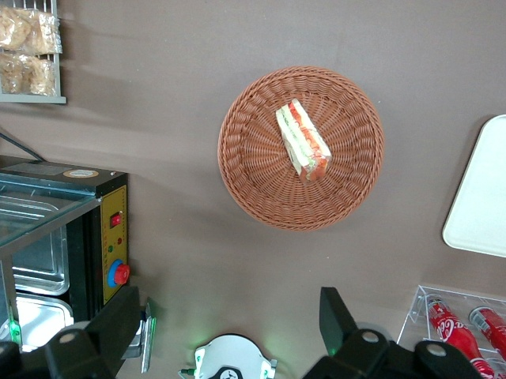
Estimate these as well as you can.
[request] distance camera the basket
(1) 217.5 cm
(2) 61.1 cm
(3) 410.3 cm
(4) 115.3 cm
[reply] (2) 61.1 cm
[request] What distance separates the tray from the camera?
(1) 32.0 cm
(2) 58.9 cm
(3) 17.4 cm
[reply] (2) 58.9 cm
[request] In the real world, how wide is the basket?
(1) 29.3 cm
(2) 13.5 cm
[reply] (1) 29.3 cm
